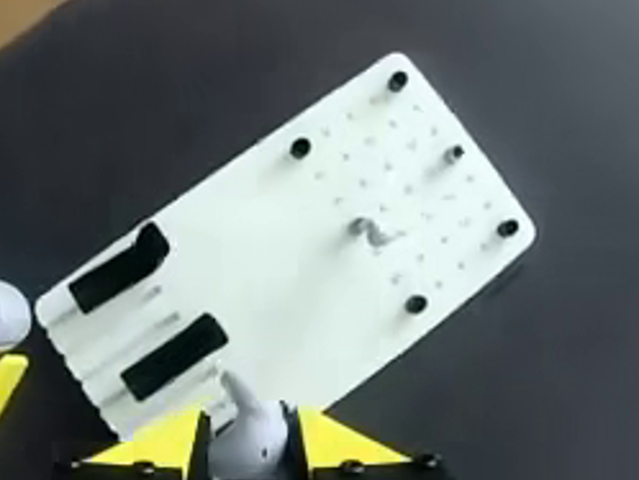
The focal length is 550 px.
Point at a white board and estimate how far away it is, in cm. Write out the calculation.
Pixel: (324, 224)
Endpoints: (216, 173), (360, 382)
Apparent size = sqrt((360 - 216)**2 + (382 - 173)**2) = 254 px
Physical size ~ 15.7 cm
Depth = focal length * physical size / apparent size = 550 * 15.7 / 254 = 34.0 cm
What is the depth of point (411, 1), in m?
0.363
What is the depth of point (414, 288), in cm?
32.7
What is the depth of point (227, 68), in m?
0.354
